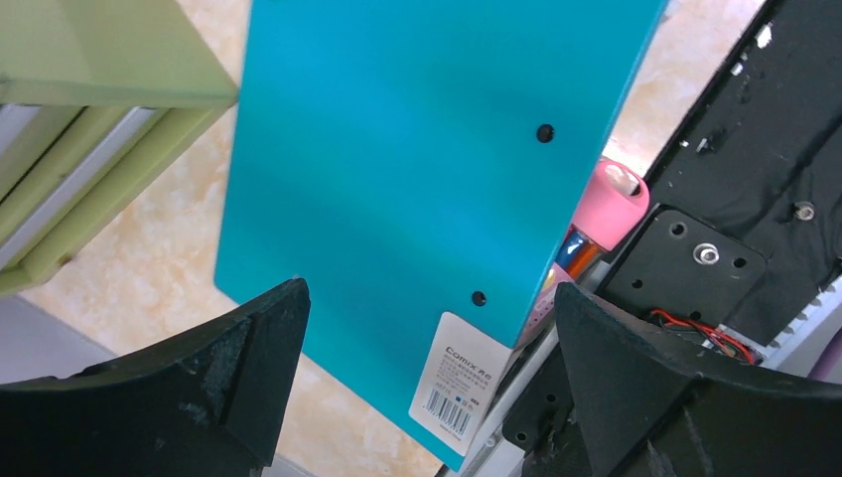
The straight-line distance between the gripper tips and the pink cylinder is 13.4 cm.
The straight-line distance between the gripper tips and the teal folder is 10.4 cm.
For the fingers to line up with the white barcode label, the hand should shift 1.8 cm to the right.
In the gripper's forward direction, the gap from the tips to the white barcode label measures 1.0 cm.
